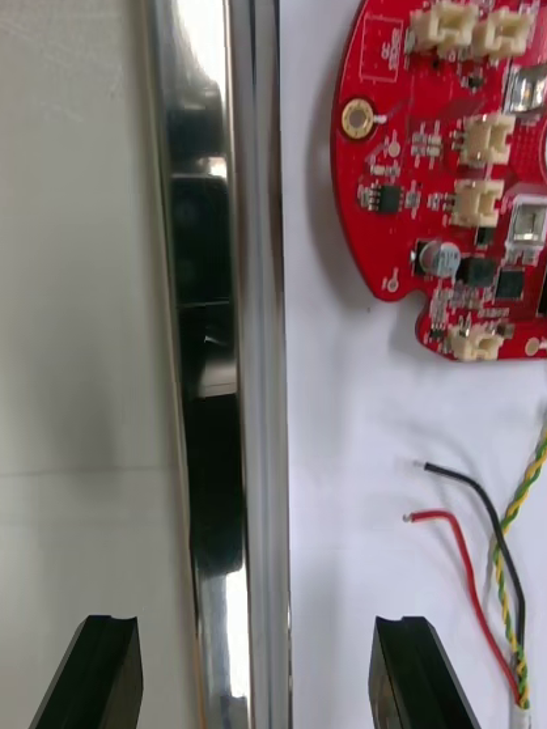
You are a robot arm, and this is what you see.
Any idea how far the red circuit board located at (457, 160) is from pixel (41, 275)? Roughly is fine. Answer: approx. 4 inches
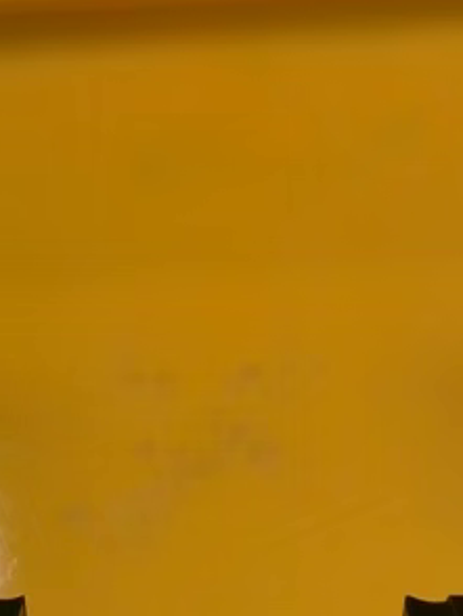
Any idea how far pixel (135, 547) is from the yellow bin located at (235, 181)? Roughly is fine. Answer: approx. 5 inches
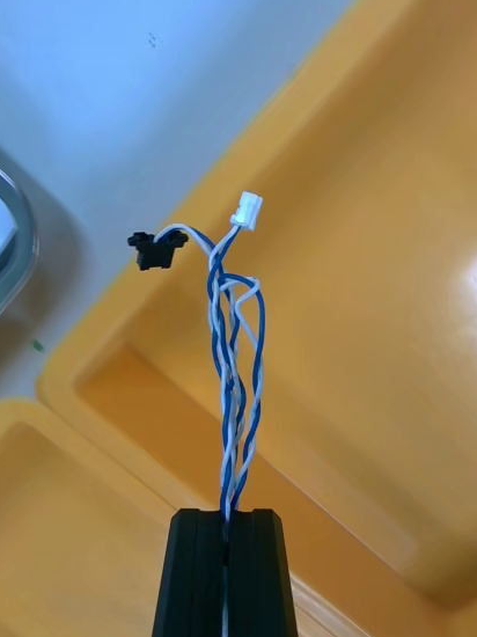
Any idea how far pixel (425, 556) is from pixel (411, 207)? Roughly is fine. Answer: approx. 9 inches
